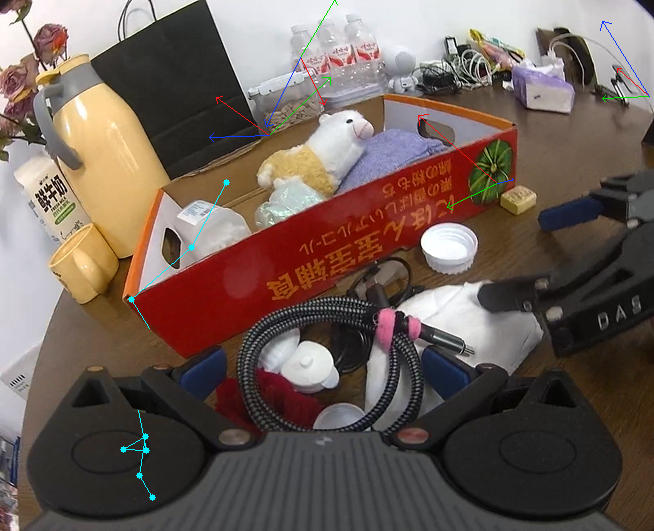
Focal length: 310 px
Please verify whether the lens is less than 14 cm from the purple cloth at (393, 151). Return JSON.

{"answer": false}

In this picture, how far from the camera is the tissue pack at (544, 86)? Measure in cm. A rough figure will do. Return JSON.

{"answer_cm": 36}

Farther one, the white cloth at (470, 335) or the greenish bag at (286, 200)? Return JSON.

{"answer": "greenish bag"}

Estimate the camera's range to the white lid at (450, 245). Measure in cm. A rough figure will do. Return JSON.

{"answer_cm": 20}

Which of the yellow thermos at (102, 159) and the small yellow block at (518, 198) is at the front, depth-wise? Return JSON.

{"answer": "small yellow block"}

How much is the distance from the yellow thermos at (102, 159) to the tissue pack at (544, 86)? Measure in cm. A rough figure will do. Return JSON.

{"answer_cm": 70}

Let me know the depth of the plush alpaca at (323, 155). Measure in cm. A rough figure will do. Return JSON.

{"answer_cm": 27}

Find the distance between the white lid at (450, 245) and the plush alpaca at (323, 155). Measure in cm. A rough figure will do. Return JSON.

{"answer_cm": 14}

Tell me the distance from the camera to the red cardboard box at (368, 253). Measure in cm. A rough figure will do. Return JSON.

{"answer_cm": 21}

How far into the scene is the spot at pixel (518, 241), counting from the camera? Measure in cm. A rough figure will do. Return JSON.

{"answer_cm": 20}

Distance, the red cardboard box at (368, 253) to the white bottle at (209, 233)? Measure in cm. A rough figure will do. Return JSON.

{"answer_cm": 12}

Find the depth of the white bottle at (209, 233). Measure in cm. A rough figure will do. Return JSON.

{"answer_cm": 22}

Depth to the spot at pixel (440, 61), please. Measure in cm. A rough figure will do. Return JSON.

{"answer_cm": 57}

